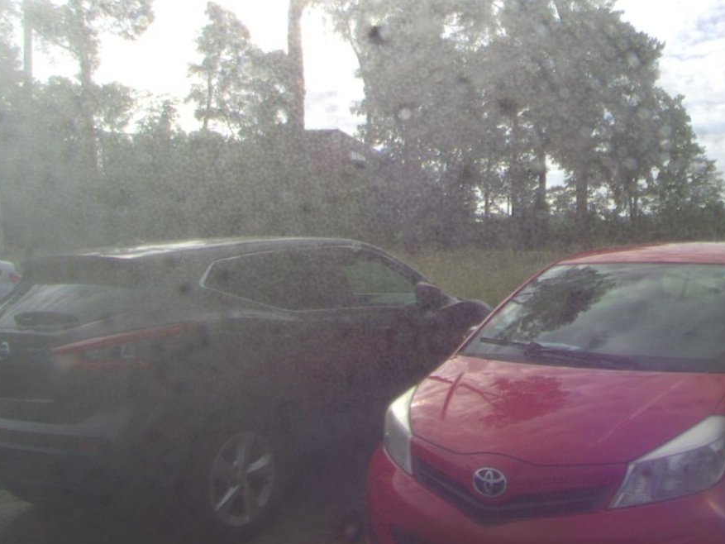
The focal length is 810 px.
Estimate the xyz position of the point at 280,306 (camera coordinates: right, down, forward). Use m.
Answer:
(-0.53, 0.21, 5.53)

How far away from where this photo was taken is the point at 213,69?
72690 mm

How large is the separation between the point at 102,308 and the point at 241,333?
0.69 metres

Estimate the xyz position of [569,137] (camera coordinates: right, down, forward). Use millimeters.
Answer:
(14615, -9109, 55537)

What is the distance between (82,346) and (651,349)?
10.2ft

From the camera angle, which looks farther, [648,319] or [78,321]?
[648,319]

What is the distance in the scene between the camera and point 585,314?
497cm

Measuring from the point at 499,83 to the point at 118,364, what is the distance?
50.8 m

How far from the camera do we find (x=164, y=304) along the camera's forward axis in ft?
14.2

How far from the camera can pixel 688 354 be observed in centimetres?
502

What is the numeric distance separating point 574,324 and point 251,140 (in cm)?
6725

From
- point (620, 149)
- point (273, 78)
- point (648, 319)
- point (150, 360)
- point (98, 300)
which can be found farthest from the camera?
point (273, 78)

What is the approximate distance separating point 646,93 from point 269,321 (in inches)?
1928

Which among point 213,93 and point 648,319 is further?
point 213,93

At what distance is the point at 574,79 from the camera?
4843cm

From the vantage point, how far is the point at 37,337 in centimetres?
428

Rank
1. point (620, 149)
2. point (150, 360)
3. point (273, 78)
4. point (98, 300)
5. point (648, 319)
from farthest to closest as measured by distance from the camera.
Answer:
1. point (273, 78)
2. point (620, 149)
3. point (648, 319)
4. point (98, 300)
5. point (150, 360)

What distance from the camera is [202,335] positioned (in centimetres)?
425

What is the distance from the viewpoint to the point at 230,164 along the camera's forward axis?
74.1m

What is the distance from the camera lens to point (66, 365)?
4.19 m

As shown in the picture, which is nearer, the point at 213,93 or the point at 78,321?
the point at 78,321

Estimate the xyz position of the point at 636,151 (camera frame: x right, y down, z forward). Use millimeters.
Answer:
(16059, -6810, 45838)

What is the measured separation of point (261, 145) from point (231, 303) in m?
63.7
